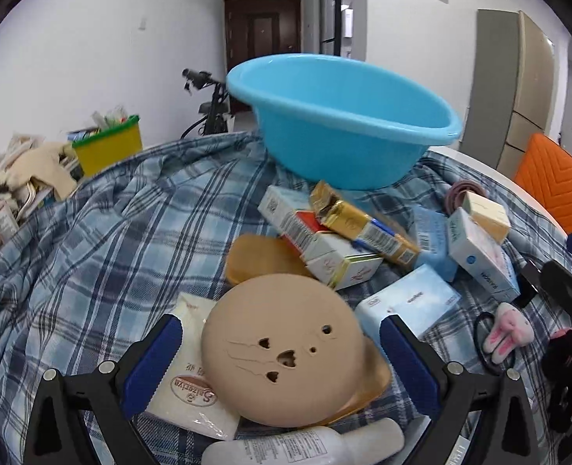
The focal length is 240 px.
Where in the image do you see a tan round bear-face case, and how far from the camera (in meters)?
(281,354), 0.097 meters

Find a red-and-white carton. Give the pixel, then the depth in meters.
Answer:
[320, 245], 0.152 meters

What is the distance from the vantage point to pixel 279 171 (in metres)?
0.312

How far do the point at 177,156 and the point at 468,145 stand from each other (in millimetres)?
2113

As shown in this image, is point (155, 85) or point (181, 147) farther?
point (155, 85)

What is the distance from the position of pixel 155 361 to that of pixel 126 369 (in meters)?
0.017

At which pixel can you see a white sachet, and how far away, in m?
(187, 378), 0.102 m

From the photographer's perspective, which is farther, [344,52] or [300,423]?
[344,52]

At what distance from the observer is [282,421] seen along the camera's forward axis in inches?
3.13

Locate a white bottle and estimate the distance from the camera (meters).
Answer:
(300,452), 0.066 meters

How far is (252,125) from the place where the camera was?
10.152 ft

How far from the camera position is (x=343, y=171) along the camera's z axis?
0.255 meters

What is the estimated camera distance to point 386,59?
3.937ft

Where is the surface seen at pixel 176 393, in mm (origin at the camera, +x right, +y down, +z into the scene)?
(-57, 83, 94)

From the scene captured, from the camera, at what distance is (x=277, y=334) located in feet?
0.334

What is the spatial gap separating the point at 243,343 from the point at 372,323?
8.0 cm

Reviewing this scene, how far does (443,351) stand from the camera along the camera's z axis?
12.9 cm

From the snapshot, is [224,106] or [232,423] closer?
[232,423]

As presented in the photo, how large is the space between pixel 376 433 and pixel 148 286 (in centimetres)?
19.0

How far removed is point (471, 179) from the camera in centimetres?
28.9

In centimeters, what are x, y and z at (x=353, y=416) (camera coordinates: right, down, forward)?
(4.0, 10.5, 10.4)
